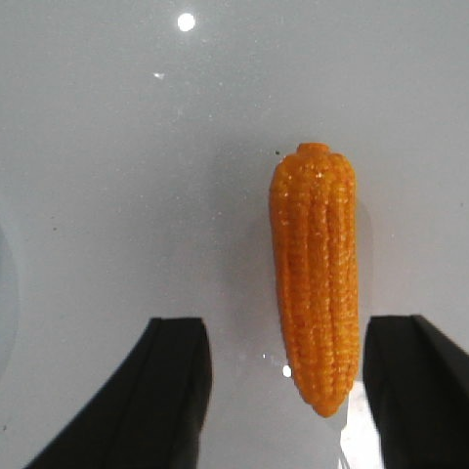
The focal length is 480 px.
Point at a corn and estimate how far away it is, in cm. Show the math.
Pixel: (314, 186)
Edge pixels: (311, 143), (317, 412)
Span in pixels = √((317 − 311)² + (412 − 143)²) = 269 px
Physical span ≈ 14.1 cm
Distance = focal length × physical span / span in pixels = 480 × 14.1 / 269 = 25.2 cm
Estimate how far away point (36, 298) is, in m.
0.29
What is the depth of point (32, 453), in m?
0.28
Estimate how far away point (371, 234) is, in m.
0.28
